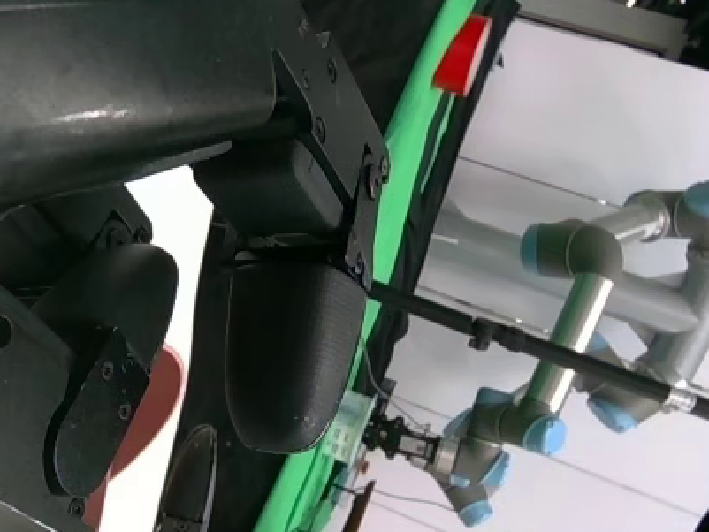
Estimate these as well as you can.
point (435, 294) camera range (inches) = 84
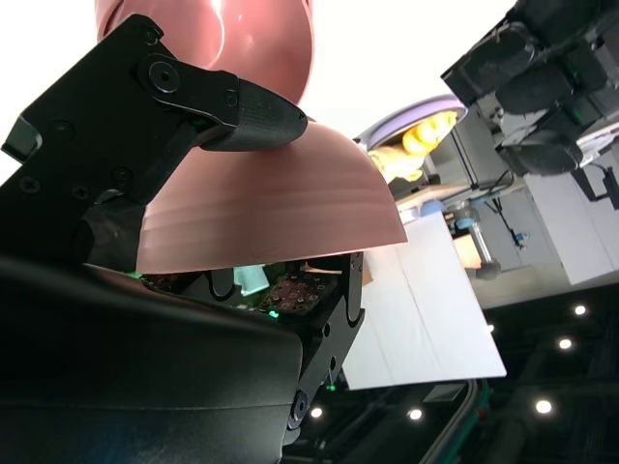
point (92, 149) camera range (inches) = 3
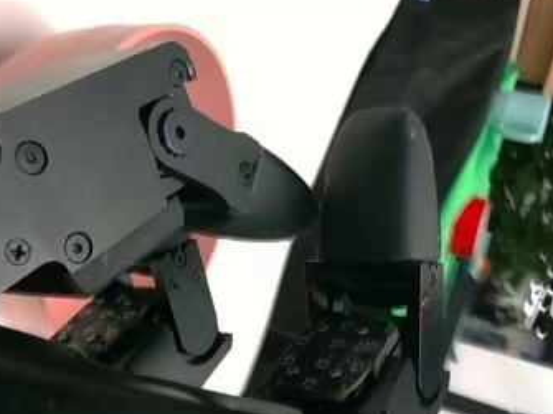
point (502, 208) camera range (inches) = 153
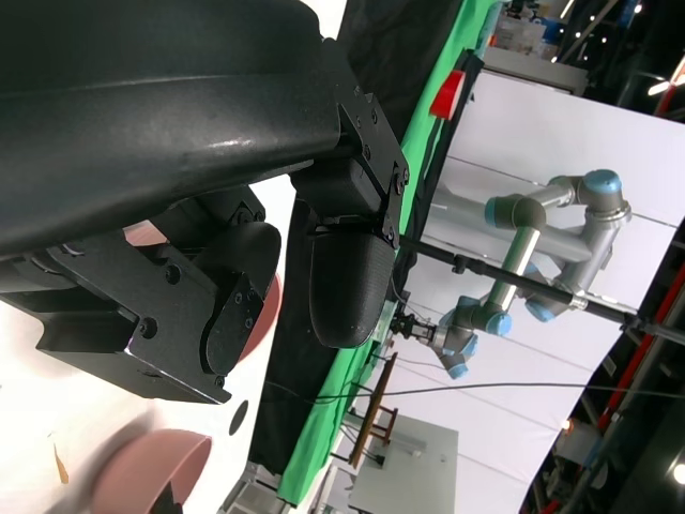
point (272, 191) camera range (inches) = 20
